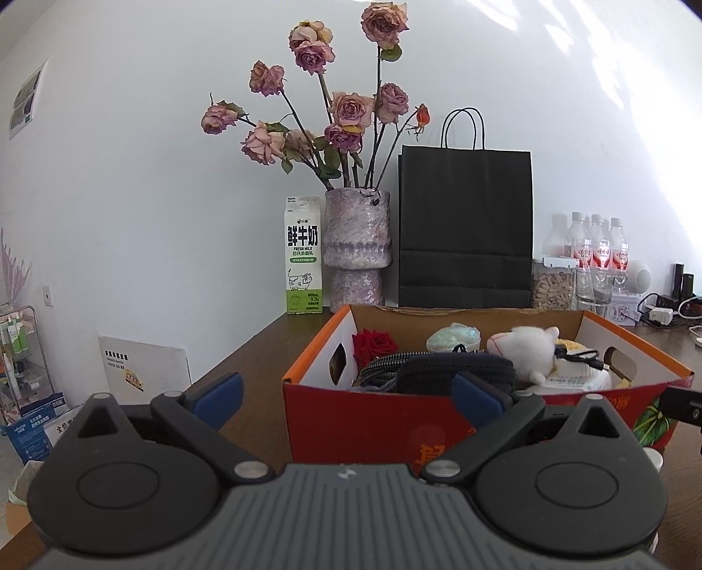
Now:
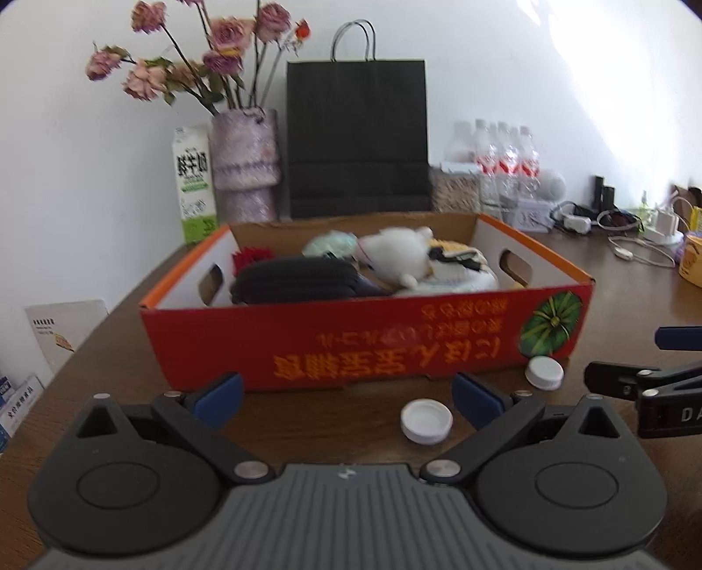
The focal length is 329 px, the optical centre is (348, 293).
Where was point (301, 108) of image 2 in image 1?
[415, 193]
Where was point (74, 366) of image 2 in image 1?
hidden
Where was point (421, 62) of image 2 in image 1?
[527, 153]
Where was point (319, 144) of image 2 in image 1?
[431, 232]
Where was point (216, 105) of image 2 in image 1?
[331, 181]
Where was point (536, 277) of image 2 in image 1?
[639, 373]
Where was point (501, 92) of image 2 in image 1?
[593, 183]
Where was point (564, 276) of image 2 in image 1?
[667, 371]
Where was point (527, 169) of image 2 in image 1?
[617, 262]
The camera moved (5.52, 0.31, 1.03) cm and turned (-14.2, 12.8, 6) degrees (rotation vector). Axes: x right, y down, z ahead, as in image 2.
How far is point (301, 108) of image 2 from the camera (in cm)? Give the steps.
Same point in image 1: (415, 193)
Lens distortion: too large to triangulate
Estimated depth ≈ 50.8 cm
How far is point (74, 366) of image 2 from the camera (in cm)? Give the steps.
Same point in image 1: hidden, so can't triangulate
Estimated depth ≈ 23.5 cm
